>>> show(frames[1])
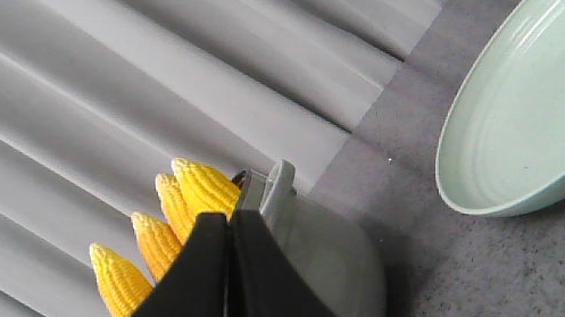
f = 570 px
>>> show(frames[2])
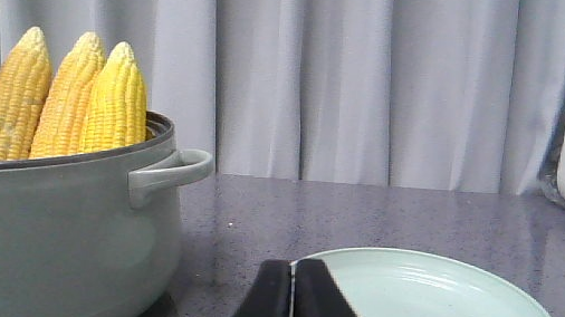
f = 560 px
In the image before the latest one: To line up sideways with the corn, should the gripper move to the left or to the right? left
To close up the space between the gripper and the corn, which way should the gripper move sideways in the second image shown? left
